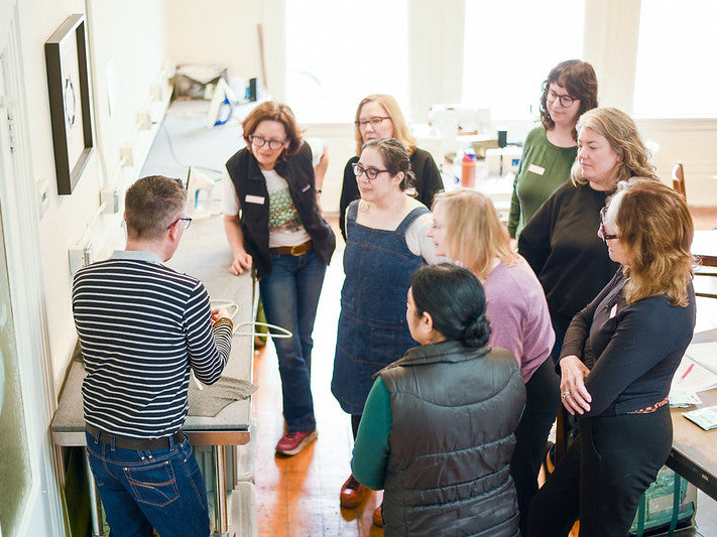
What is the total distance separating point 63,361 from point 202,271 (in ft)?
3.07

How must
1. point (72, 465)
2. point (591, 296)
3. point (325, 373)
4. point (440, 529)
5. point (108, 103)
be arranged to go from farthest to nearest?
point (325, 373), point (108, 103), point (591, 296), point (72, 465), point (440, 529)

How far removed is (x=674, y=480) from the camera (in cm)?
301

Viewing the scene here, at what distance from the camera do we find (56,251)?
2.60 metres

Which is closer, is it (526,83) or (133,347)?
(133,347)

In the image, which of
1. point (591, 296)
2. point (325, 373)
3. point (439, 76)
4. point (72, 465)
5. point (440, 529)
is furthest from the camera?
point (439, 76)

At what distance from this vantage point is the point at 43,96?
2519 mm

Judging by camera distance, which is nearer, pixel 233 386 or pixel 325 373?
pixel 233 386

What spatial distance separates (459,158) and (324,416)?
82.5 inches

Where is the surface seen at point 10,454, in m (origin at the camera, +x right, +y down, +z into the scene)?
(-0.83, 0.45, 1.97)

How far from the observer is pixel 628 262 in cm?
228

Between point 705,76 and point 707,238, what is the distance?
3263 mm

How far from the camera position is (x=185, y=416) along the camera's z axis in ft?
7.43

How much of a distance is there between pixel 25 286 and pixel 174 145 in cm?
297

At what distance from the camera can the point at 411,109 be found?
720cm

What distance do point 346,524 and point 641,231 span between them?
177cm

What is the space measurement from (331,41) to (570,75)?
405 centimetres

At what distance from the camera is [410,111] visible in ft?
23.6

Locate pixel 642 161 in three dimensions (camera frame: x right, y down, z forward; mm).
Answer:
(1010, -380, 2959)

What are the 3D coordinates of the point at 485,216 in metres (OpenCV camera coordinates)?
(0.39, -0.16, 2.55)

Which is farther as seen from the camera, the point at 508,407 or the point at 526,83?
the point at 526,83

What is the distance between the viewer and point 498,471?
2.11m

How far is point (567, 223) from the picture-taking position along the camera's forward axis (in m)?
3.09
